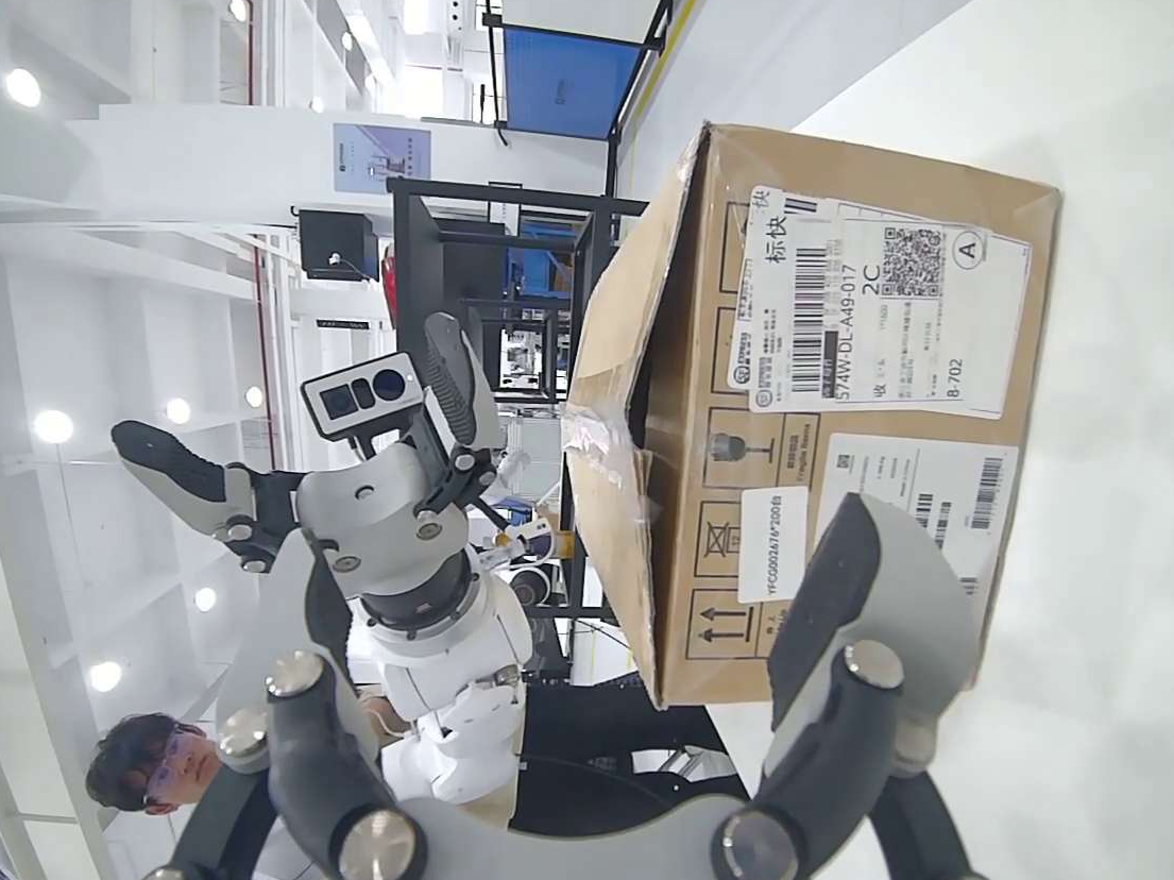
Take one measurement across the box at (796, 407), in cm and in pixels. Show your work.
Physical size ≈ 23.9 cm
Opposite edges: (747, 701), (842, 143)
Size in pixels = √((842 - 747)² + (701 - 143)²) = 566 px
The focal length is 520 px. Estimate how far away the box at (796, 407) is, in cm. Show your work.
Depth = focal length · physical size / size in pixels = 520 · 23.9 / 566 = 22.0 cm
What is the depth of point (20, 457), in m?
3.22
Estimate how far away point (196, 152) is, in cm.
343.6
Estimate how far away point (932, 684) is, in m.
0.07
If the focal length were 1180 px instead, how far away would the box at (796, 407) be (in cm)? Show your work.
Depth = focal length · physical size / size in pixels = 1180 · 23.9 / 566 = 49.8 cm
